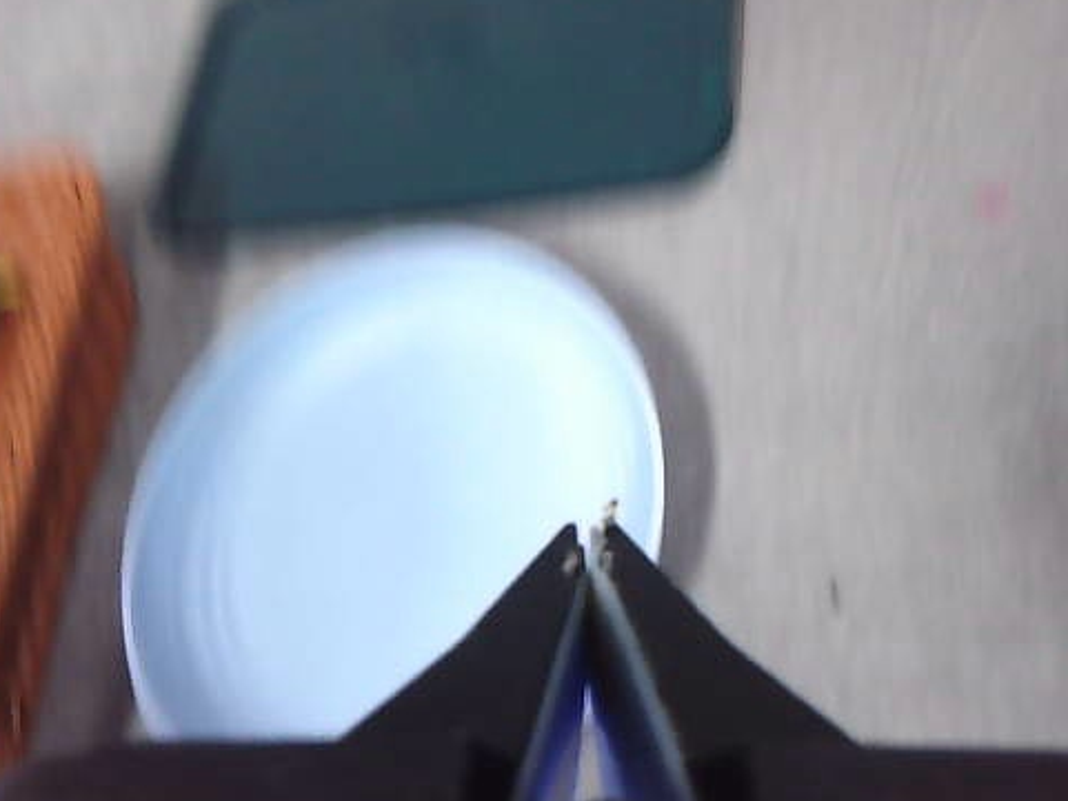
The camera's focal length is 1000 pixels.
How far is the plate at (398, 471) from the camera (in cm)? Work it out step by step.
Physical span ~ 19.6 cm
Opposite edges: (123, 612), (625, 332)
Apparent span = sqrt((625 - 123)**2 + (612 - 332)**2) = 575 px
Depth = focal length * physical span / apparent span = 1000 * 19.6 / 575 = 34.1 cm
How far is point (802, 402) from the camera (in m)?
0.313
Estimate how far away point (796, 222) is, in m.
0.337
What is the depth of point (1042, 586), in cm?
26.9
